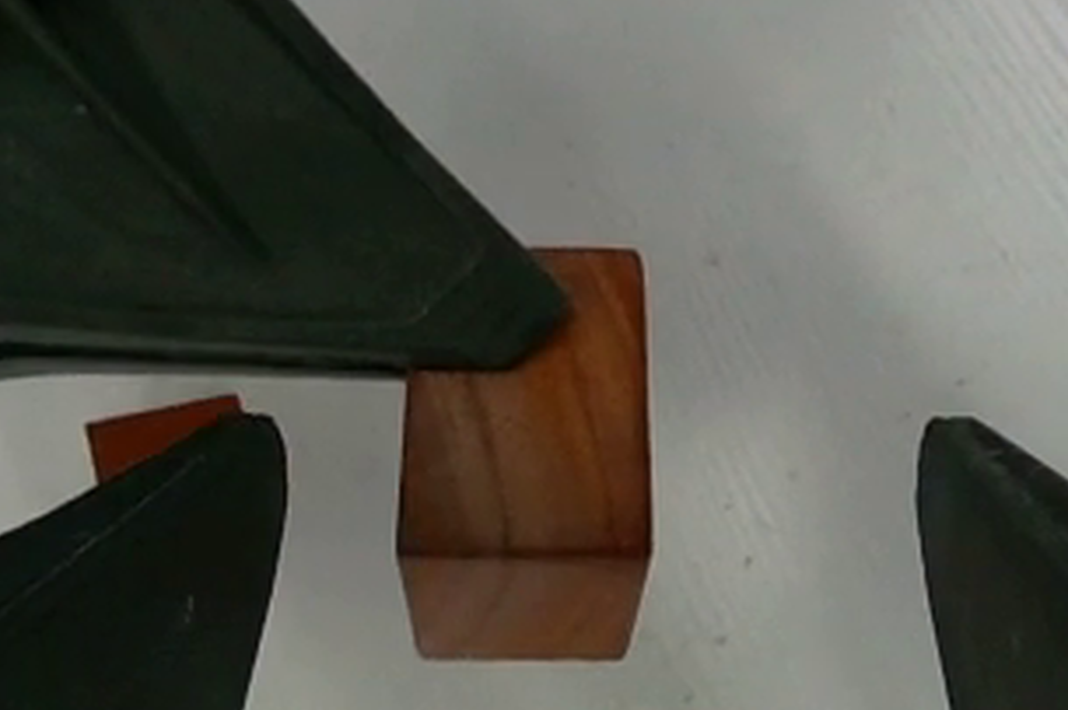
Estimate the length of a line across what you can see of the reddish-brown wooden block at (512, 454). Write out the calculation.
Real size ≈ 2.9 cm
Opposite edges: (404, 454), (649, 454)
Size in pixels = 649 - 404 = 245 px
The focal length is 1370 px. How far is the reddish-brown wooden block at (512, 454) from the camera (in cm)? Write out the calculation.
Distance = focal length * real size / size in pixels = 1370 * 2.9 / 245 = 16.2 cm
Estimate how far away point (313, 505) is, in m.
0.371
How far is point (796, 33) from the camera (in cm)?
35.6
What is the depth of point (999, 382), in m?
0.331
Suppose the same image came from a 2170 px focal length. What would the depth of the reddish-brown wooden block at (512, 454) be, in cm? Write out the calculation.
Distance = focal length * real size / size in pixels = 2170 * 2.9 / 245 = 25.7 cm
